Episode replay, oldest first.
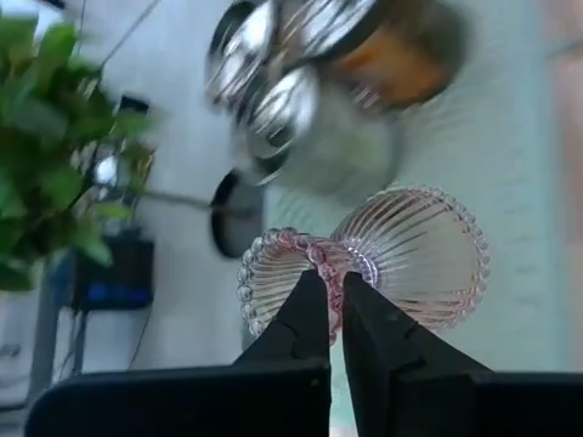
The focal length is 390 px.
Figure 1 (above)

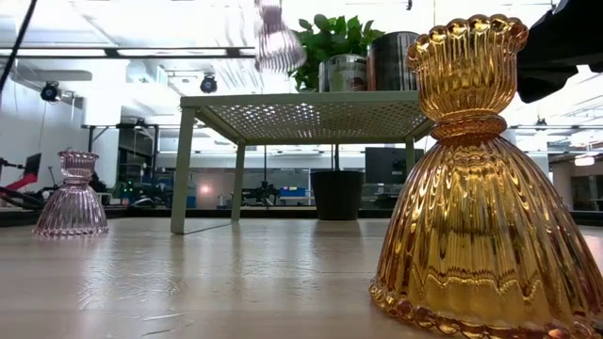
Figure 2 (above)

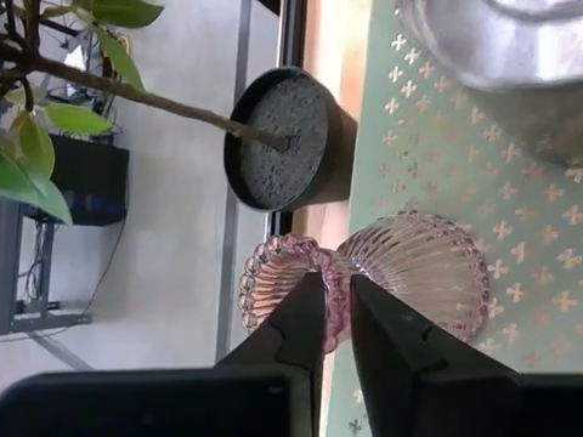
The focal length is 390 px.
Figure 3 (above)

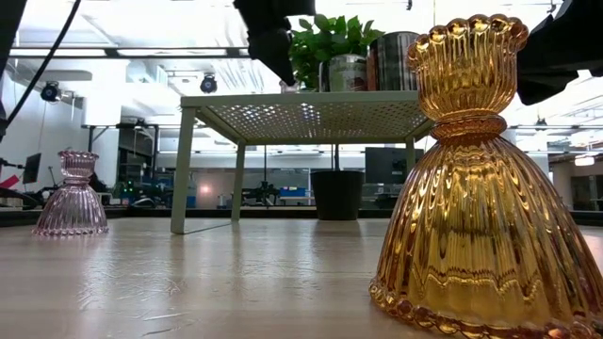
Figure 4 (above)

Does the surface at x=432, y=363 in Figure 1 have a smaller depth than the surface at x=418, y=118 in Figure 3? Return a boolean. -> true
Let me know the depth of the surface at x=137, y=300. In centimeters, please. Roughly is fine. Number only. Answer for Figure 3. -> 239
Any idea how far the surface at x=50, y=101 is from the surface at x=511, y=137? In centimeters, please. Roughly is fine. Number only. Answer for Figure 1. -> 31
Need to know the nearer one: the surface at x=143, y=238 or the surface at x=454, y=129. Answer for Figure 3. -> surface at x=454, y=129
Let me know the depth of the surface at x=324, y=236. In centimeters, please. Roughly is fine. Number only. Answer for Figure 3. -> 41
